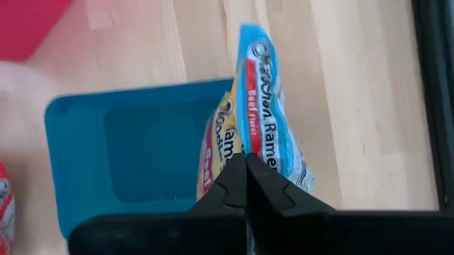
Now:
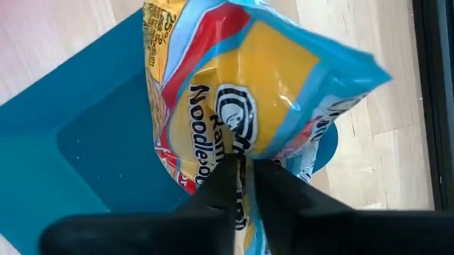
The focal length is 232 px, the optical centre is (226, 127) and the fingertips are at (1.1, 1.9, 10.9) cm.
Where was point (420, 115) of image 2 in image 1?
[425, 142]
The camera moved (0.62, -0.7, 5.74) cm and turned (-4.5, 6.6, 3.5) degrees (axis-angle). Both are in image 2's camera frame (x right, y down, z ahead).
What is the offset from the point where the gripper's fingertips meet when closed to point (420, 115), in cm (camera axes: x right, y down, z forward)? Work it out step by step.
Same point in image 1: (425, 142)
Lens distortion: small
With the camera's turn undone = (425, 142) rotated by (4.5, -6.6, -3.5) degrees = (383, 113)
Disparity in x = 383 − 420 = -37 px
Pixels from centre = 383 − 226 = 157 px
Depth = (focal length × move right − pixels from centre × move ahead) / disparity = (232 × 0.62 − 157 × 5.74) / (-37) = (143.84 − 901.18) / (-37) = -757.34 / (-37) = 20.5 cm
Right of the camera ≈ 17.4 cm
Down from the camera ≈ -1.1 cm
Offset = (right, down, depth) − fingertips = (17.4, -1.1, 20.5) − (1.1, 1.9, 10.9) = (16.3, -3.0, 9.6) cm
Between the fingers? no
